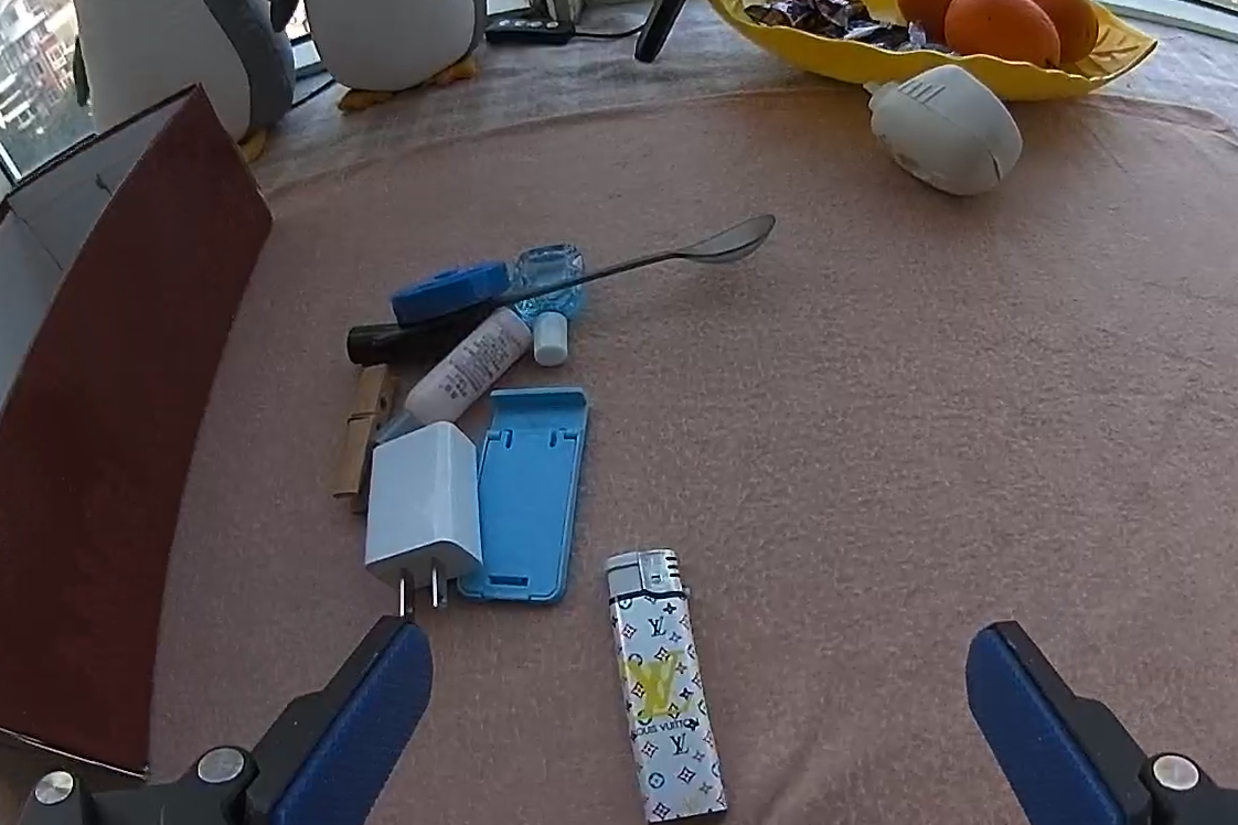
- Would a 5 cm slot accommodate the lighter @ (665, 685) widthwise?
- yep
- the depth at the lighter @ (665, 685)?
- 0.182 m
